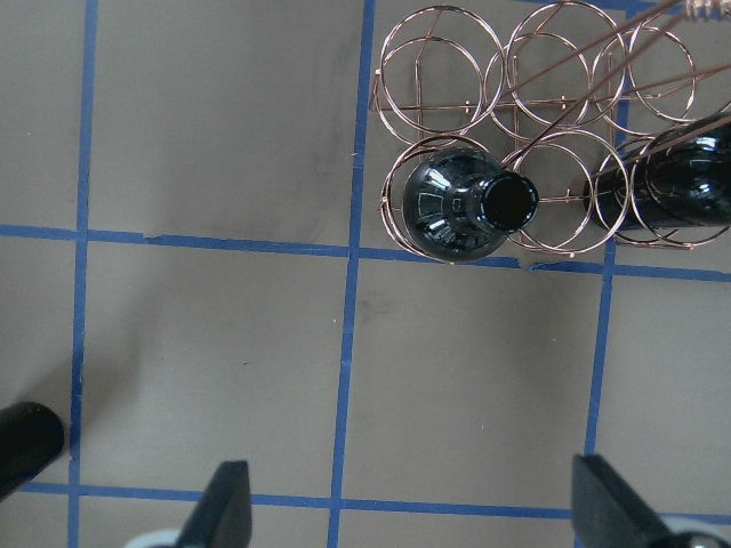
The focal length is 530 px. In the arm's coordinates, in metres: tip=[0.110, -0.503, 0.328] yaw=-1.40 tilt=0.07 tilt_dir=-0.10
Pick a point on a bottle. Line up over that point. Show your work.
Bottle: at (463, 204)
Spot straight below the gripper: (376, 328)
Error right in the picture ≈ 0.041 m
Error up in the picture ≈ 0.092 m
Picture right, in the arm's axes = (cos(yaw), sin(yaw)) = (cos(-1.40), sin(-1.40)) = (0.170, -0.985)
Picture up, in the arm's axes = (-sin(yaw), cos(yaw)) = (0.985, 0.170)
Move = error right · picture right + error up · picture up = 0.041 · (0.170, -0.985) + 0.092 · (0.985, 0.170) = (0.098, -0.025) m
Target = tip + move = (0.110, -0.503) + (0.098, -0.025) = (0.208, -0.528) m
Distance to move = √(0.098² + (-0.025)²) = 0.101 m
Lined up already (within 0.02 m)? 0.101 ≥ 0.02, so no
